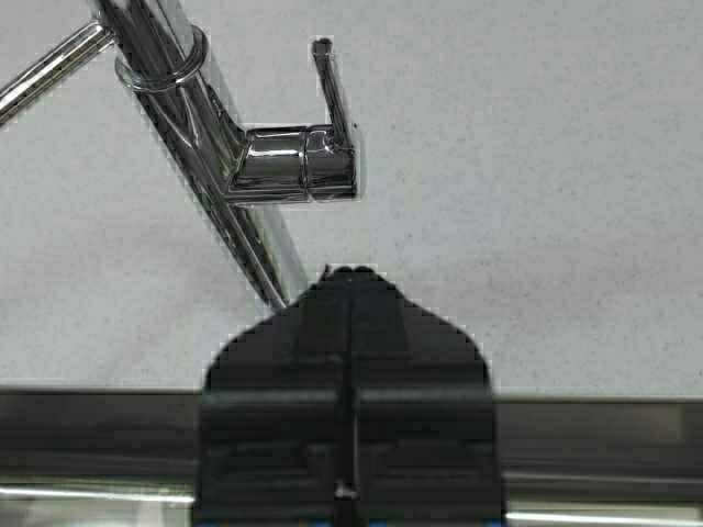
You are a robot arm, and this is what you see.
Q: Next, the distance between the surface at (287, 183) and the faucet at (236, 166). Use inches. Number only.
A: 0.9
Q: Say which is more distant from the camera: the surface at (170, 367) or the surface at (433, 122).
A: surface at (433, 122)
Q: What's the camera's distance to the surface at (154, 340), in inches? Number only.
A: 14.4
